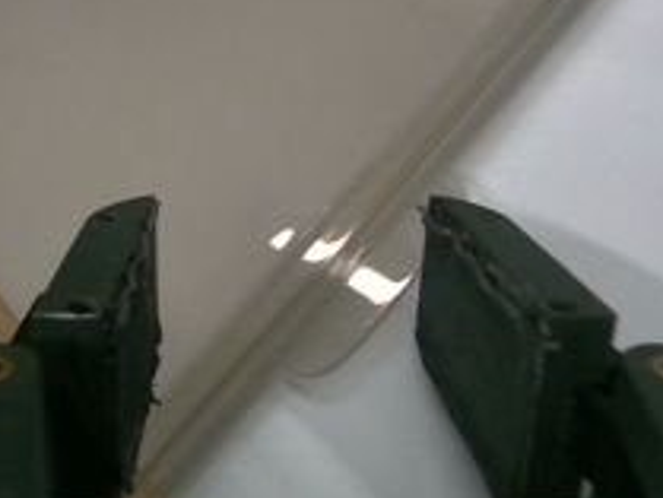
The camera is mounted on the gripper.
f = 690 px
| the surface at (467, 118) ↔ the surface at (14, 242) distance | 99 mm |
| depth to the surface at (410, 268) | 119 mm |
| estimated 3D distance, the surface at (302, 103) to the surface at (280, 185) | 20 mm |
